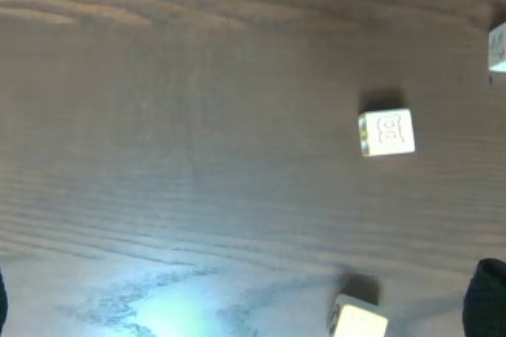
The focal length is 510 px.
How wide should I open the fingers to get around the pale block located at (386, 125), in millimetres? Tell me briefly.
=> About 34 mm across.
